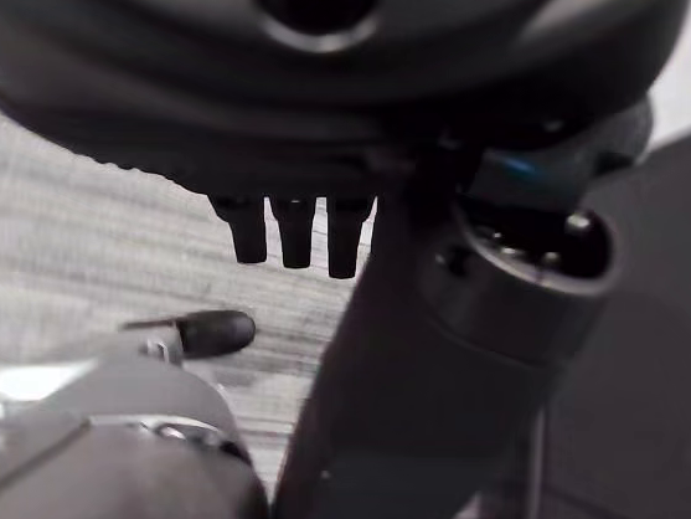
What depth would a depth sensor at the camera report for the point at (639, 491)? About 37.4 centimetres.
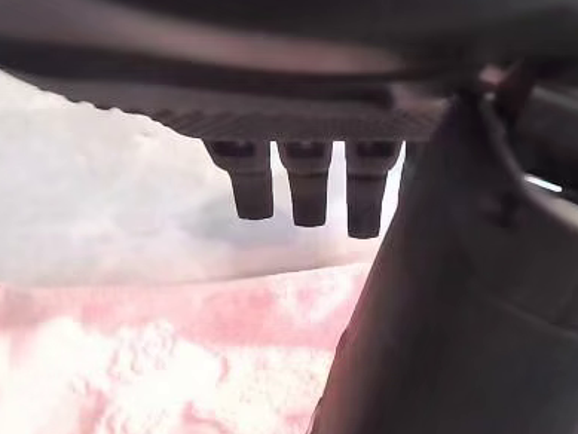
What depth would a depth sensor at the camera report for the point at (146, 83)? About 6.6 centimetres.
